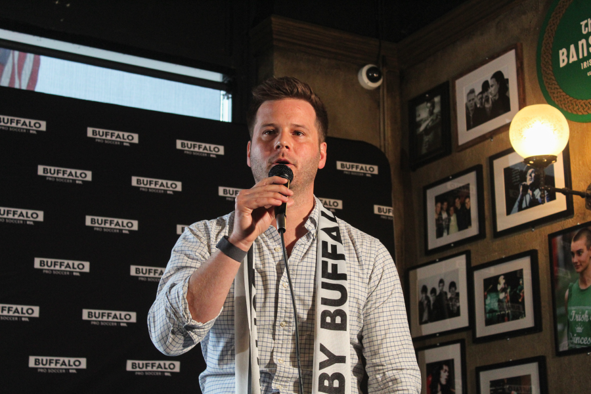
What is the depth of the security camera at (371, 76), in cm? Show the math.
Endpoints: (370, 63), (370, 89)
True size ≈ 19.6 cm
Size in the image = 89 - 63 = 26 px
Focal length ≈ 680 px
Depth = focal length · true size / size in the image = 680 · 19.6 / 26 = 512.6 cm
